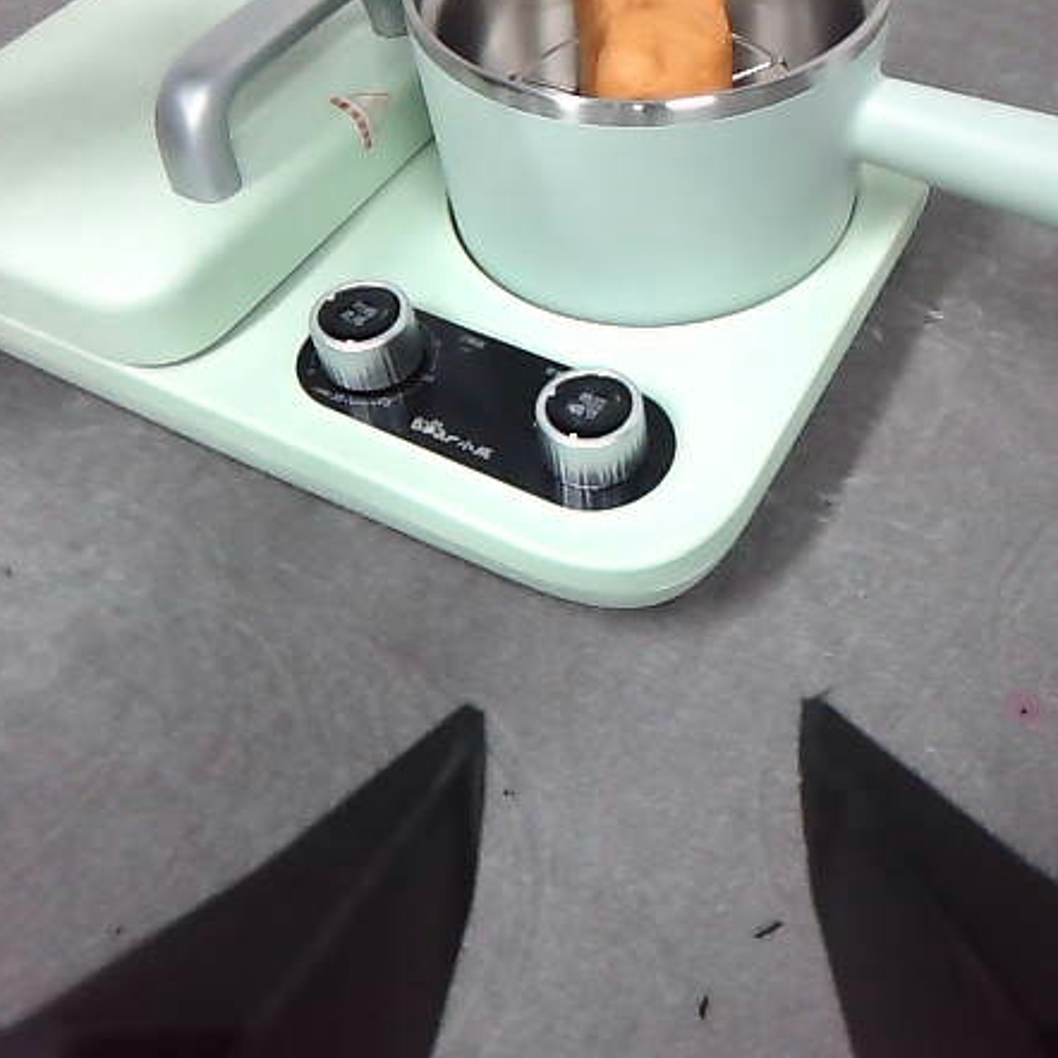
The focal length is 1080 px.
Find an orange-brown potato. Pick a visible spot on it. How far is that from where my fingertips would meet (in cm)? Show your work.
Where the fingertips would meet: pixel (645, 738), depth ≈ 12.3 cm
Orange-brown potato: pixel (647, 17), depth ≈ 33.6 cm
Ahead = object depth - fingertip depth = 33.6 - 12.3 = 21.3 cm
Right of the fingertips ≈ 0.2 cm
Down from the fingertips ≈ -17.3 cm
Distance = √(ahead² + right² + down²) = √(21.3² + 0.2² + (-17.3)²) = 27.4 cm
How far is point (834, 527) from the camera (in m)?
0.385
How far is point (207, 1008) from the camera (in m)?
0.068
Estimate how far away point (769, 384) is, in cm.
35.3
